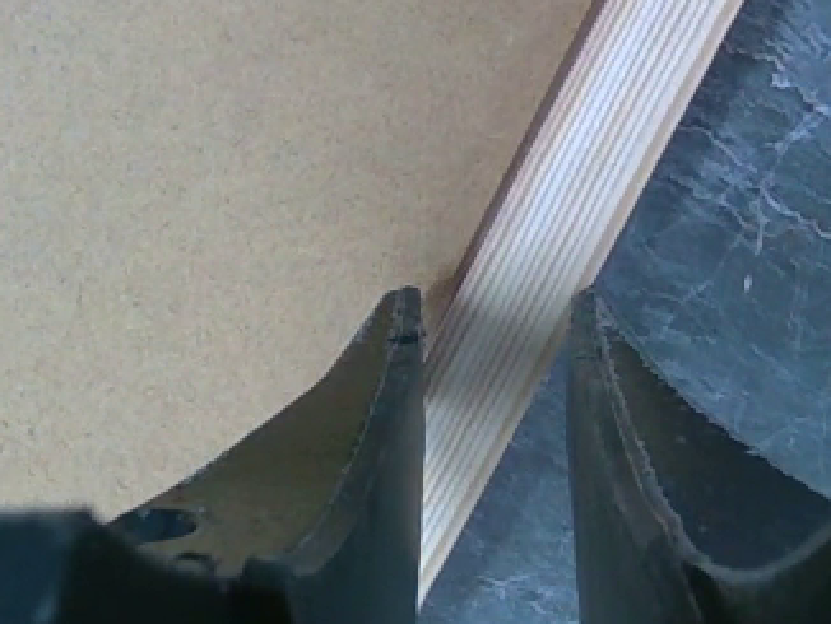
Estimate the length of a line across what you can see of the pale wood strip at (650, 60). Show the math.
Real span ≈ 1.7 cm
Opposite edges: (588, 28), (694, 84)
Apparent span = √((694 − 588)² + (84 − 28)²) = 120 px
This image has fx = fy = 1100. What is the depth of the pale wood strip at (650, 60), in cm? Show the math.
Depth = focal length × real span / apparent span = 1100 × 1.7 / 120 = 15.6 cm
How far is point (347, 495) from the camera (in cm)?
8.1
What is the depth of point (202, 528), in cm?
7.2
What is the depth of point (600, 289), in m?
0.167
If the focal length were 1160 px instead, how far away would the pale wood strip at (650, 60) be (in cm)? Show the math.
Depth = focal length × real span / apparent span = 1160 × 1.7 / 120 = 16.4 cm
